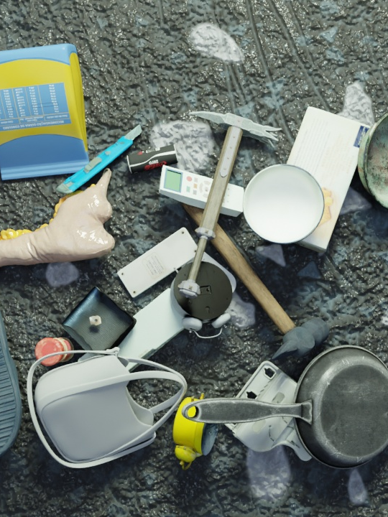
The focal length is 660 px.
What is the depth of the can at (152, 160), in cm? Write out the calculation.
Opposite edges: (127, 163), (176, 153)
True size ≈ 8.3 cm
Size in the image = √((176 − 127)² + (163 − 153)²) = 50 px
Distance = focal length × true size ÷ size in the image = 660 × 8.3 ÷ 50 = 109.6 cm
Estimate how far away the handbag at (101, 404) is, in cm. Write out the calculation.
Opposite edges: (26, 389), (187, 389)
True size ≈ 24.4 cm
Size in the image = 187 − 26 = 161 px
Distance = focal length × true size ÷ size in the image = 660 × 24.4 ÷ 161 = 100.0 cm
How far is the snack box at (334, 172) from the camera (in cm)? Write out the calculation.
Opposite edges: (344, 117), (298, 243)
True size ≈ 21.3 cm
Size in the image = √((344 − 298)² + (243 − 117)²) = 134 px
Distance = focal length × true size ÷ size in the image = 660 × 21.3 ÷ 134 = 104.9 cm
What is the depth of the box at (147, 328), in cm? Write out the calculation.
Opposite edges: (118, 354), (179, 306)
True size ≈ 12.4 cm
Size in the image = √((179 − 118)² + (354 − 306)²) = 78 px
Distance = focal length × true size ÷ size in the image = 660 × 12.4 ÷ 78 = 104.9 cm
